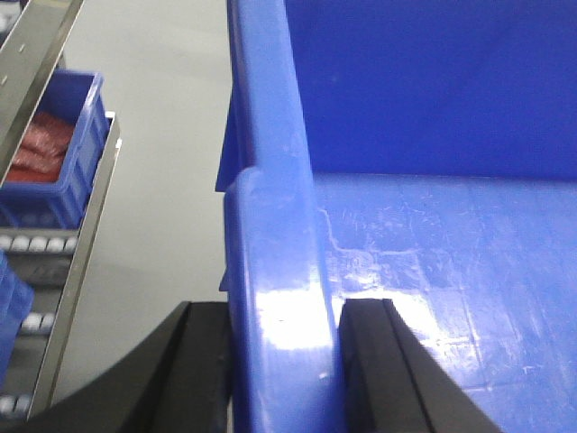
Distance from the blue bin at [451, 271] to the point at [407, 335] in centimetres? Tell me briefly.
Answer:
Looks like 23.7cm.
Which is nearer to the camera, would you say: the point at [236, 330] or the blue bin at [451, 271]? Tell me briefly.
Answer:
The nearer one is the point at [236, 330].
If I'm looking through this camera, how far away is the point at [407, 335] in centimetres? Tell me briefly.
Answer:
Roughly 8.8cm.
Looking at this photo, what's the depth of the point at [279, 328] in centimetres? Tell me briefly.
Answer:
It's about 9.1cm away.
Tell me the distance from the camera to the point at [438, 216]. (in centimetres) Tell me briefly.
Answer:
It's 33.0cm away.
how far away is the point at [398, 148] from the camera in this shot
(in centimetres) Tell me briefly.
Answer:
Estimated at 29.9cm.
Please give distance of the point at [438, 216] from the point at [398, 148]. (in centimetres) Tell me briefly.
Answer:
Estimated: 6.8cm.
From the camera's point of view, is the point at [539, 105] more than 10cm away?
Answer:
Yes
